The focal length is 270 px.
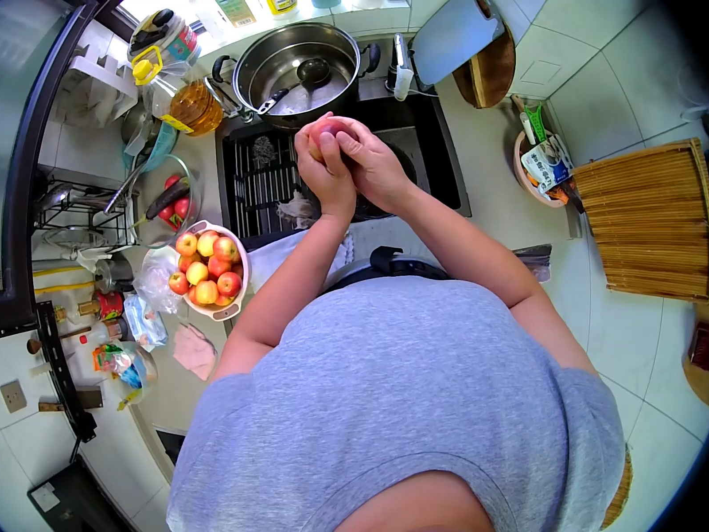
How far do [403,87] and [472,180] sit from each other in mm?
334

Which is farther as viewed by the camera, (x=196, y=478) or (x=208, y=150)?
(x=208, y=150)

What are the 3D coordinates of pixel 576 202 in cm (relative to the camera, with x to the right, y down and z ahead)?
(61.0, -16.6, 53.9)

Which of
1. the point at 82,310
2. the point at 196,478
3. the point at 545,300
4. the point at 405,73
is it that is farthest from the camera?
the point at 82,310

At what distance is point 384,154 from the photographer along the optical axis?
316 mm

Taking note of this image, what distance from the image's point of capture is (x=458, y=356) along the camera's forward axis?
19.5 cm

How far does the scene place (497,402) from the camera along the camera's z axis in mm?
158

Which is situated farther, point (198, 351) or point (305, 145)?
point (198, 351)

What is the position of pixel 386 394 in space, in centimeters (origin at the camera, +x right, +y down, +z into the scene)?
(2.5, 9.4, 18.3)

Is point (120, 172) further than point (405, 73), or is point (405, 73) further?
point (120, 172)

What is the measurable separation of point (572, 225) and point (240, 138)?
1049 millimetres

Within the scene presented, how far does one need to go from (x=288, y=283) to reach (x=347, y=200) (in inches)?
5.34

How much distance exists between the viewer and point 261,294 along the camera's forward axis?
0.358m

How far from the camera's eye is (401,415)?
6.74 inches

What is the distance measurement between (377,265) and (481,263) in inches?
5.75

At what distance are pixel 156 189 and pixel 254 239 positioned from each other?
1.291 ft

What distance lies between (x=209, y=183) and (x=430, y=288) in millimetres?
700

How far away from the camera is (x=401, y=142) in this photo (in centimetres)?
86.3

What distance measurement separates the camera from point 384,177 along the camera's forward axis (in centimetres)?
31.7

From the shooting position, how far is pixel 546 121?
0.585 meters

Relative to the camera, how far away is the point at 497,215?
27.07 inches

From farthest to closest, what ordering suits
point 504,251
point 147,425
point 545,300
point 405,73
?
point 147,425
point 405,73
point 504,251
point 545,300

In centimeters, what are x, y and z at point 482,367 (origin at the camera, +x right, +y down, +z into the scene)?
(10.0, 7.7, 18.2)
